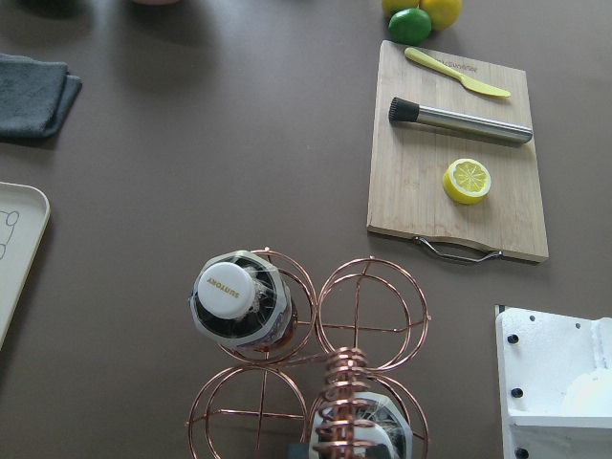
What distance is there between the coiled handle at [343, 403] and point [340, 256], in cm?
24.5
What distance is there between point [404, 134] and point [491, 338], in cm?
29.1
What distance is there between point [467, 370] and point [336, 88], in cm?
42.3
